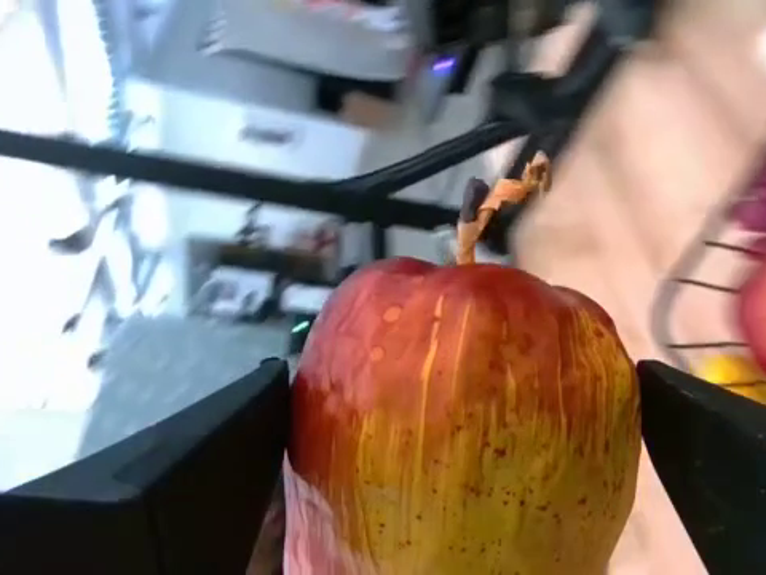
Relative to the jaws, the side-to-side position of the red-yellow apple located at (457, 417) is 5 millimeters left.
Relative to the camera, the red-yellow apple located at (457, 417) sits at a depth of 82 millimeters.
